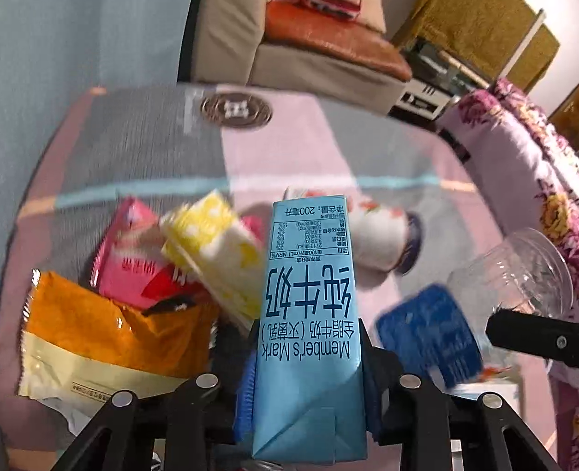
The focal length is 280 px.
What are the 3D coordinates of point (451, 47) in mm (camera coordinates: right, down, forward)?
(988, -1221, 1279)

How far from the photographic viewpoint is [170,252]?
148mm

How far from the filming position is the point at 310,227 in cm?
13.2

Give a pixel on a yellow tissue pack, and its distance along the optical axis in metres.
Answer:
[217,254], 0.151 metres

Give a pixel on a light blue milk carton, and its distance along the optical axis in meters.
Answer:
(309, 328), 0.099 meters

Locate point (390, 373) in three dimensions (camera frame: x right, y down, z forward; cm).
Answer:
(3.3, 4.5, 8.1)

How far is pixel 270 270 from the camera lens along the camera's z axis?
12.0 centimetres

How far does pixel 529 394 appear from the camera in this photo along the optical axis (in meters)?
0.214

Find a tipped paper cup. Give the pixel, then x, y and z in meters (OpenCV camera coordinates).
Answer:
(383, 235), at (0.069, 0.000, 0.200)

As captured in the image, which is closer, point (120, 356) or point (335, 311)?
point (335, 311)

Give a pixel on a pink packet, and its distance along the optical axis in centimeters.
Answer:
(129, 258), 15.0 centimeters

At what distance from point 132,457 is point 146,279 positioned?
4.63 inches

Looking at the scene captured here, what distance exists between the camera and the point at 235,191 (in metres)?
0.240

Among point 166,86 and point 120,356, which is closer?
point 120,356

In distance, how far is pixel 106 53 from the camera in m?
0.273

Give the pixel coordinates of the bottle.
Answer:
(517, 272)

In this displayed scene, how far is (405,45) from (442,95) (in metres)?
0.373

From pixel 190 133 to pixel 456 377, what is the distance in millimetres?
293

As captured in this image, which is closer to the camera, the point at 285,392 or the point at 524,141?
the point at 285,392

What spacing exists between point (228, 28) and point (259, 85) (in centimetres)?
27.8

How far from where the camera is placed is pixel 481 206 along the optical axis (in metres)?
0.371

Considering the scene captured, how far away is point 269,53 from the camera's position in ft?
2.877

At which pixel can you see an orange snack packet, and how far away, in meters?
(106, 337), 0.135 meters
